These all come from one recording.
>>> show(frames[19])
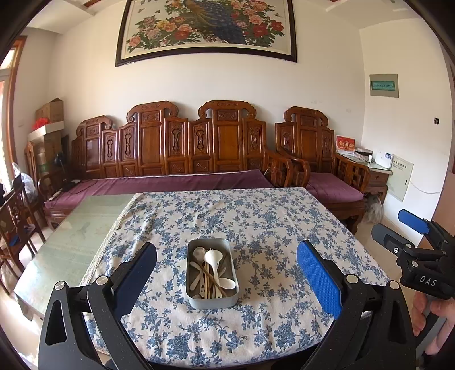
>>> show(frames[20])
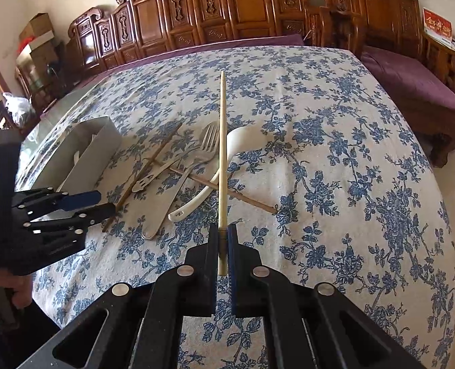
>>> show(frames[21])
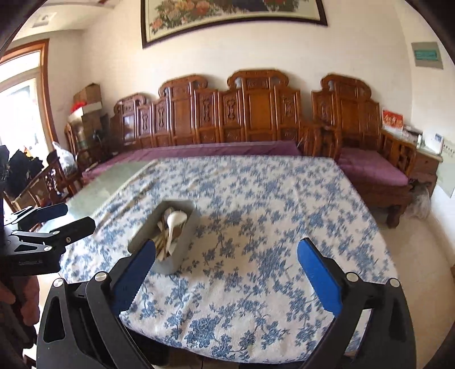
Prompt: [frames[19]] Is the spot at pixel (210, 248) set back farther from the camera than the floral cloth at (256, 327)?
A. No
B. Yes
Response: B.

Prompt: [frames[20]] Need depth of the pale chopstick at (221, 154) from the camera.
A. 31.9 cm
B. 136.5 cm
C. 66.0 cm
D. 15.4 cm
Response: D.

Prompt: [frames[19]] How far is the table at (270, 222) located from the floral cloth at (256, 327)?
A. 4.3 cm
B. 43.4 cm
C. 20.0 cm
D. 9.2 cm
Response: B.

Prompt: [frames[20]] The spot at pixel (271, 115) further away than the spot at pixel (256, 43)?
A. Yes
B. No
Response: B.

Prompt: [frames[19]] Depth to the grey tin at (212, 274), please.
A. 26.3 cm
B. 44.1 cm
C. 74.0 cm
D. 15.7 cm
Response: B.

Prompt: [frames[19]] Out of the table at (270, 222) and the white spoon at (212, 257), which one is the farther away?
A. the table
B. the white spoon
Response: A.

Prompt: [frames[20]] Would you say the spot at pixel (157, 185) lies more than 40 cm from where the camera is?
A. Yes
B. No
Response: B.

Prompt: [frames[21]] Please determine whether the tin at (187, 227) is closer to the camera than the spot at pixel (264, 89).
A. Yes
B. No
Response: A.

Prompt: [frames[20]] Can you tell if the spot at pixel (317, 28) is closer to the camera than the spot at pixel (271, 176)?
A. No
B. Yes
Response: A.

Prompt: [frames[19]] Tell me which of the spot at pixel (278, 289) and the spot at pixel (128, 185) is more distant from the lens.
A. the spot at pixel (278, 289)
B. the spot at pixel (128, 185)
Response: B.

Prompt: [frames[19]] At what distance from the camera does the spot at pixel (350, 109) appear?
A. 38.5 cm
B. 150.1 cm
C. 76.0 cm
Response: B.

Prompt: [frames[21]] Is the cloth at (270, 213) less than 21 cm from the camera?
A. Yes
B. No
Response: B.

